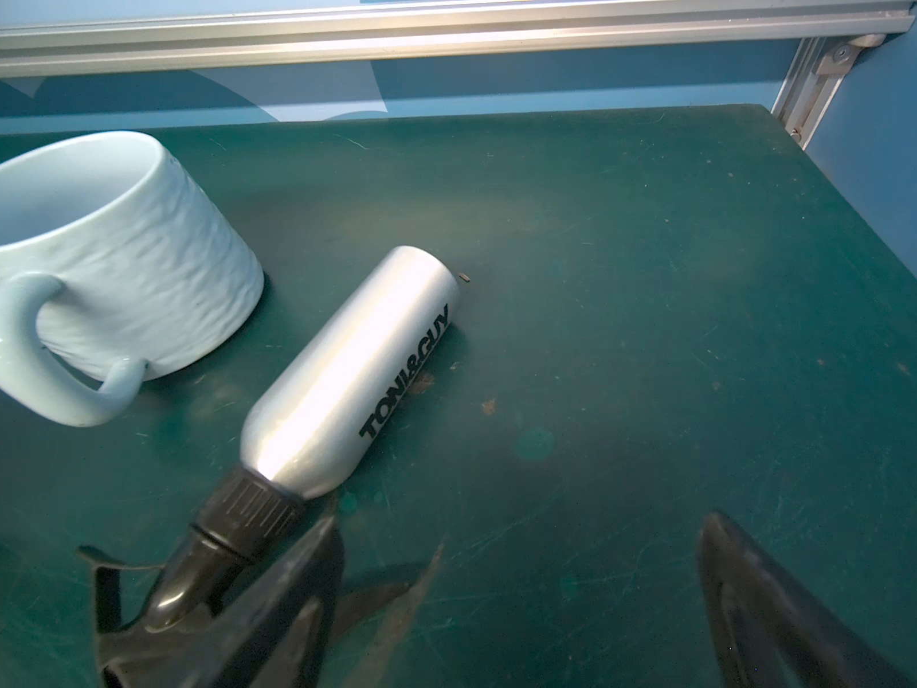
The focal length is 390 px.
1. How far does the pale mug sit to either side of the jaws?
17.3 centimeters to the left.
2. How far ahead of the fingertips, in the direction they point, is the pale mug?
9.9 centimeters.
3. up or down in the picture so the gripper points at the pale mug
Up.
